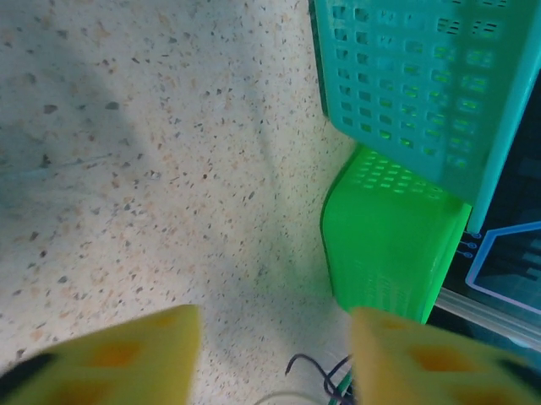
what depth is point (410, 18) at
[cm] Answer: About 13.3 cm.
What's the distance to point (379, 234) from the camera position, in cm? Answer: About 23.4 cm.
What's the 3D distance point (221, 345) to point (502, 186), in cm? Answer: About 55.8 cm.
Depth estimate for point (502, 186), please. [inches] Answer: About 21.8 in.
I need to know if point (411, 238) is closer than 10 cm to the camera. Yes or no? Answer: No.
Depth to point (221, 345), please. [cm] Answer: About 21.2 cm.
